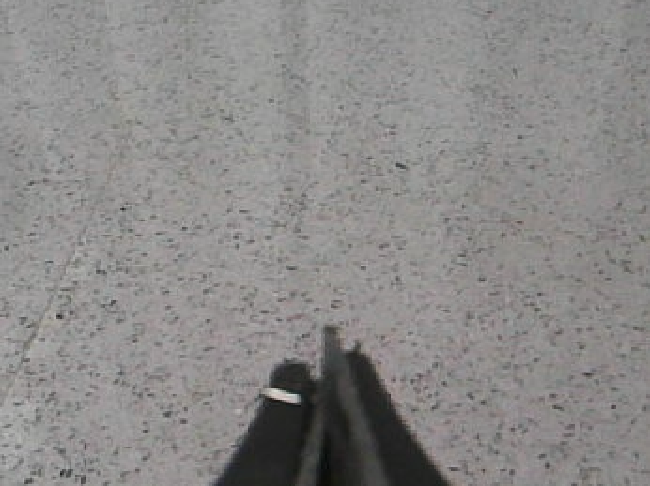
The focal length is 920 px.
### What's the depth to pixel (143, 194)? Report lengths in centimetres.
about 37.8 centimetres

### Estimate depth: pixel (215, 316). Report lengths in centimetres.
about 32.5 centimetres

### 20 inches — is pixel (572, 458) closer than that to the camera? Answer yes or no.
yes

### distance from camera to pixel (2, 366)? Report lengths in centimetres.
about 30.9 centimetres

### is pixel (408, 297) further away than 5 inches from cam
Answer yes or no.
yes

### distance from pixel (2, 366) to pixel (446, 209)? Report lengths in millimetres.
about 174 millimetres

